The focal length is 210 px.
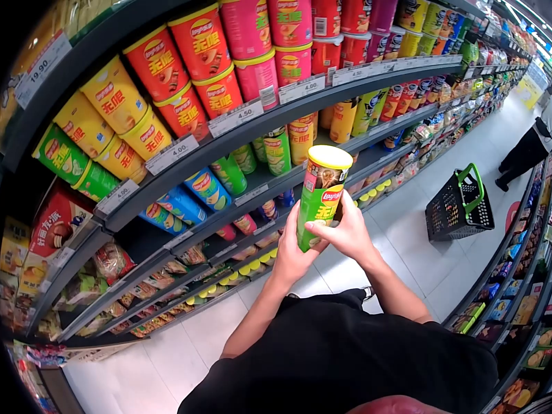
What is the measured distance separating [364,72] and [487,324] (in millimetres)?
1699

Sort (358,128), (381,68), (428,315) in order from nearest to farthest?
(428,315) → (381,68) → (358,128)

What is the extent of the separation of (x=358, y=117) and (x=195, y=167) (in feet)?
1.544

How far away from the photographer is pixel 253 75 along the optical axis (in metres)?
0.293

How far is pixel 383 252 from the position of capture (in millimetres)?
1509

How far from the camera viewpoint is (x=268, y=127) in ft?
1.354

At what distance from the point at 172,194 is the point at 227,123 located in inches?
7.92

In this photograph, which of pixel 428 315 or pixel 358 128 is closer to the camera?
pixel 428 315

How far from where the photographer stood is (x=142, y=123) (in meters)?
0.261

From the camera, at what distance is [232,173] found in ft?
1.774

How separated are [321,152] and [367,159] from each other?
2.395 feet

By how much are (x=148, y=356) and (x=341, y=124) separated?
206.5 centimetres

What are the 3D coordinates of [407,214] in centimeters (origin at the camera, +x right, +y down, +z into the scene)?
(108.0, 5.8, 151.6)

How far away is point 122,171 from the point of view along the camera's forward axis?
30.1cm

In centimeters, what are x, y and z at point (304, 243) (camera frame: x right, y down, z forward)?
(5.5, 7.1, 40.6)

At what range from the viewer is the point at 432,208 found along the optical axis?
4.397 feet

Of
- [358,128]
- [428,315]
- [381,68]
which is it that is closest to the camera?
[428,315]

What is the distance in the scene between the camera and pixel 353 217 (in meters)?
0.345

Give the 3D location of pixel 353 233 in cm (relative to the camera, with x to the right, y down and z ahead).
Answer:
(12.9, 4.4, 33.6)

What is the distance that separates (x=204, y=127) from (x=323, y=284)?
1.359 m

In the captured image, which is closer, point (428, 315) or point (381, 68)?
point (428, 315)

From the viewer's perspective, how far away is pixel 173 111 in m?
0.283
